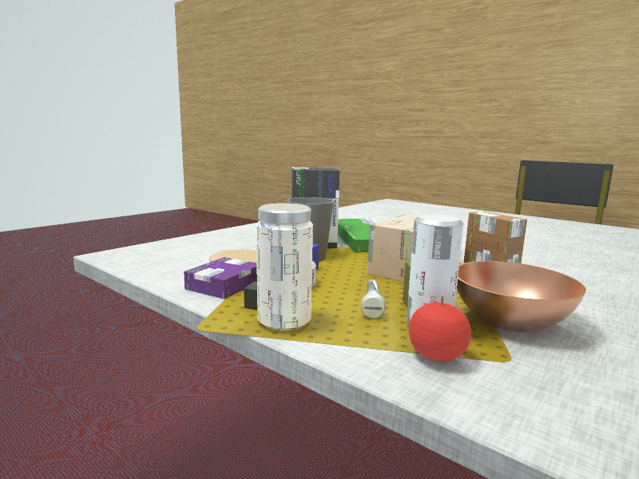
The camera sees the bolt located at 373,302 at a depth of 51.4 centimetres.
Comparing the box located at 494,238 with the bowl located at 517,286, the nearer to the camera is the bowl.
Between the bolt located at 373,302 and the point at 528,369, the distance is 18.0 centimetres.
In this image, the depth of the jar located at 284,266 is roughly 45.8 centimetres.
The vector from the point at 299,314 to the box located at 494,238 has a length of 39.2 centimetres.
